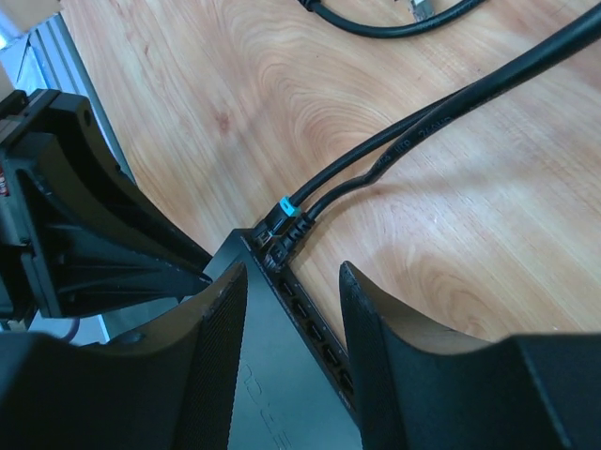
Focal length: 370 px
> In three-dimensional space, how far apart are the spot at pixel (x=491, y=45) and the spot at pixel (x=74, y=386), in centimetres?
17.5 centimetres
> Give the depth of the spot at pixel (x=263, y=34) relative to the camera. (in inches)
8.9 inches
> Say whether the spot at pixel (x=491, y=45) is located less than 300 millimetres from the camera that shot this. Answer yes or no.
Yes
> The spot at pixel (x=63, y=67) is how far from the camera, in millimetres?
430 millimetres
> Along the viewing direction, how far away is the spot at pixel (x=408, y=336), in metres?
0.076 metres
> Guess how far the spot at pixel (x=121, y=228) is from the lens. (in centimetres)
17.8 centimetres
